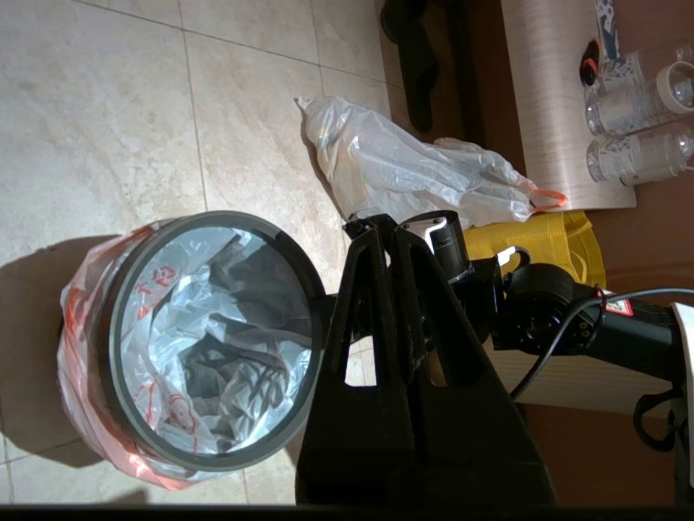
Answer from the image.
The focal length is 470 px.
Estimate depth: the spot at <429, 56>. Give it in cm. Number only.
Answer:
118
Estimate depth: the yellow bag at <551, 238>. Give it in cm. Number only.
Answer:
84
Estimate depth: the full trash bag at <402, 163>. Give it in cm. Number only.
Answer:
89
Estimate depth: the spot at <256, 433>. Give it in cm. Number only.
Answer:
48
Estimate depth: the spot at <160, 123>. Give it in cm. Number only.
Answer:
75
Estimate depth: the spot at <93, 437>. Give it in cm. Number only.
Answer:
39
